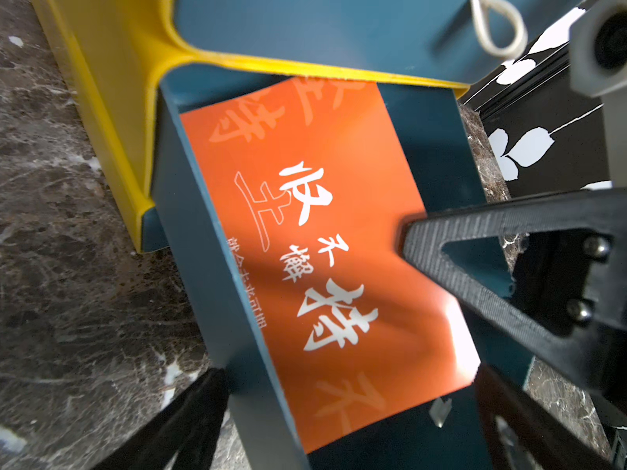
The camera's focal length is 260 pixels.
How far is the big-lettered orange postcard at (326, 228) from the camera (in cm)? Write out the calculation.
Real span: about 12.5 cm
Edges: (273, 85), (395, 413)
Span in pixels = sqrt((395 - 273)^2 + (413 - 85)^2) = 350 px
Distance from the camera = focal length * real span / span in pixels = 260 * 12.5 / 350 = 9.3 cm
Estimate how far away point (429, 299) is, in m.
0.102
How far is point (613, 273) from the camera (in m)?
0.081
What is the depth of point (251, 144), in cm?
10.1
